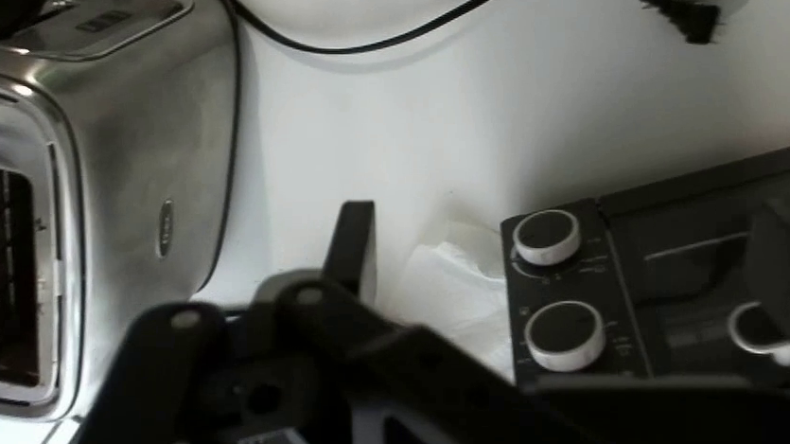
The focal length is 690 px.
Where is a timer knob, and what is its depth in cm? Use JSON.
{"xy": [548, 229], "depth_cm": 45.7}
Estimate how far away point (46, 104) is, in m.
0.318
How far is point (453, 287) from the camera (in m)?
0.545
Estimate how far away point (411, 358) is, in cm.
9.3
